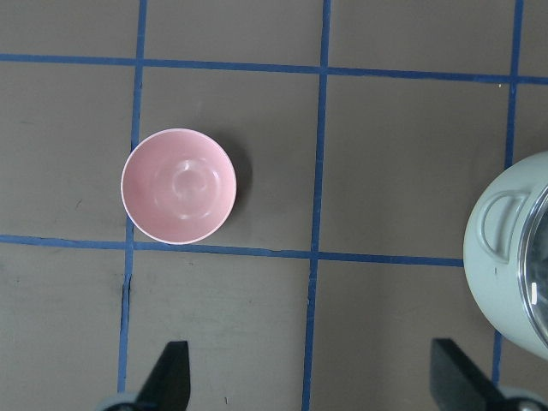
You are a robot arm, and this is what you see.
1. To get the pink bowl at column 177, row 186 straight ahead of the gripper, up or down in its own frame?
up
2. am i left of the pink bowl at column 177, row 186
No
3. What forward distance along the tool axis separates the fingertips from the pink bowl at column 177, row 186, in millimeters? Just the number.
357
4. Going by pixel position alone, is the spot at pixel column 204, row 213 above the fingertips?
Yes
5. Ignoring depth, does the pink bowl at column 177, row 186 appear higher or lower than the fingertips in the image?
Higher
